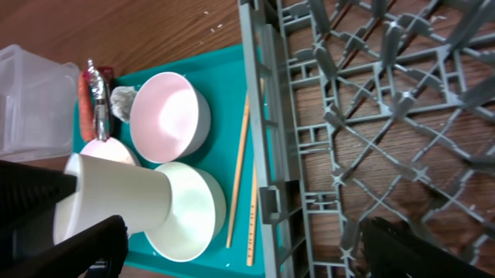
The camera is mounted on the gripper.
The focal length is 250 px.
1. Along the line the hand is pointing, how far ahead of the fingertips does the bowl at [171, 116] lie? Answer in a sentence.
The forward offset of the bowl at [171, 116] from the gripper's fingertips along the gripper's axis is 27.9 cm.
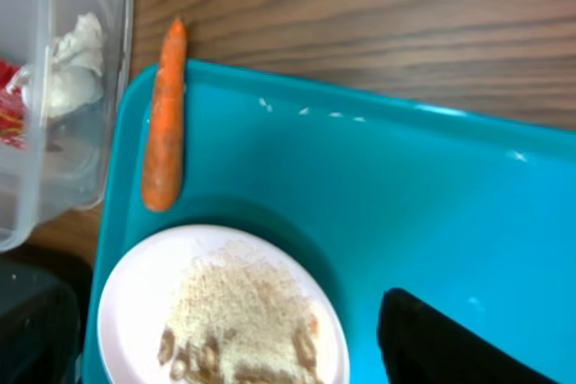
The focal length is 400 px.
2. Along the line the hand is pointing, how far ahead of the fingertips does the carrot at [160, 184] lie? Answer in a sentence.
The forward offset of the carrot at [160, 184] from the gripper's fingertips along the gripper's axis is 16.4 cm.
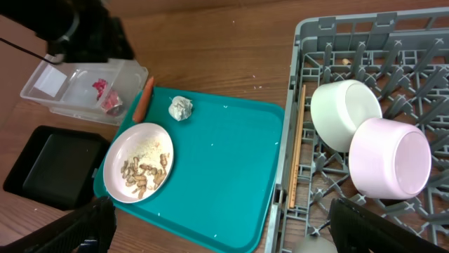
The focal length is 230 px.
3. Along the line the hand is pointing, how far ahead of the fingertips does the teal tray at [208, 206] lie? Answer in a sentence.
The forward offset of the teal tray at [208, 206] from the gripper's fingertips along the gripper's axis is 26.7 cm.
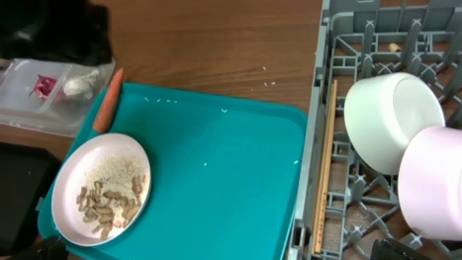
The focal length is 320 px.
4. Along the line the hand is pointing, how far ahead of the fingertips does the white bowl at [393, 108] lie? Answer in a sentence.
The forward offset of the white bowl at [393, 108] from the gripper's fingertips along the gripper's axis is 23.6 cm.
